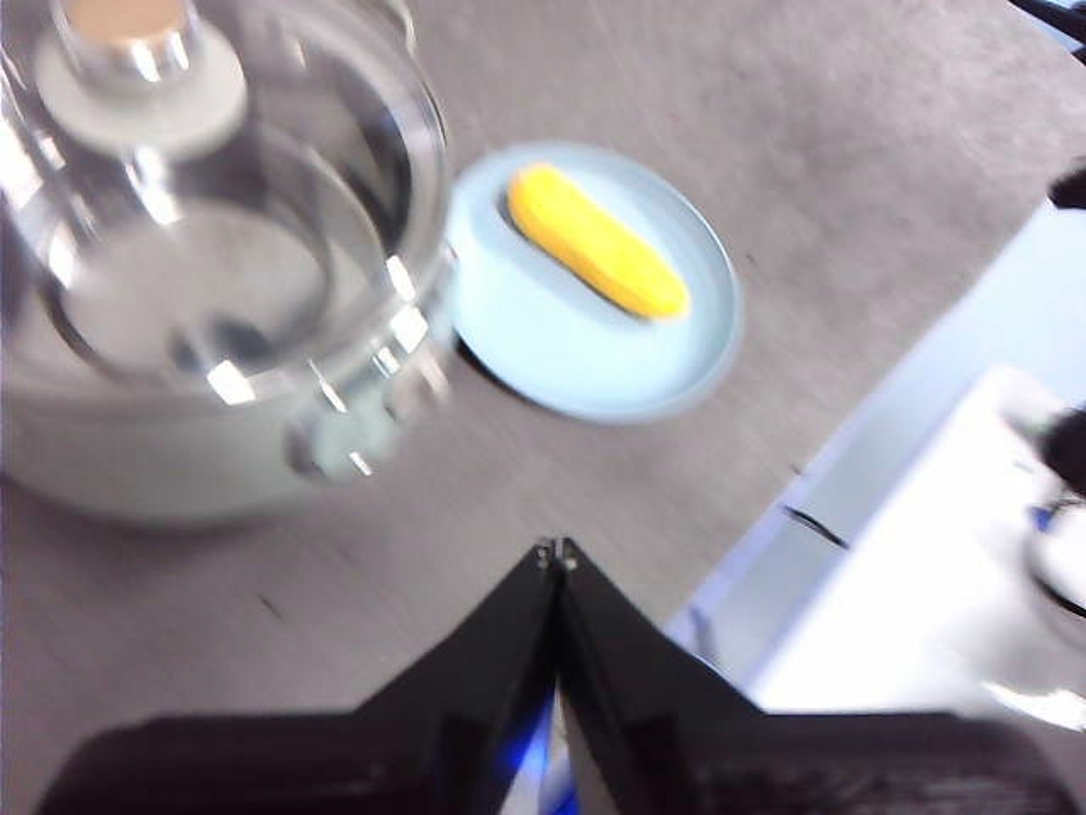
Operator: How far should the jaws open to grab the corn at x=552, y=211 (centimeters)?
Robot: My estimate is 4 centimeters.
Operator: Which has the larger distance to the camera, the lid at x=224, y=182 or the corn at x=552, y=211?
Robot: That would be the corn.
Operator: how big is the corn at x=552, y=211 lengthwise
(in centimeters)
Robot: Around 14 centimeters long.
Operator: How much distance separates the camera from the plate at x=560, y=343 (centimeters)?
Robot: 48 centimeters, roughly.
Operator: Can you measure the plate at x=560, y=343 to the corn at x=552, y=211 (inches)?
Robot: Looks like 3 inches.
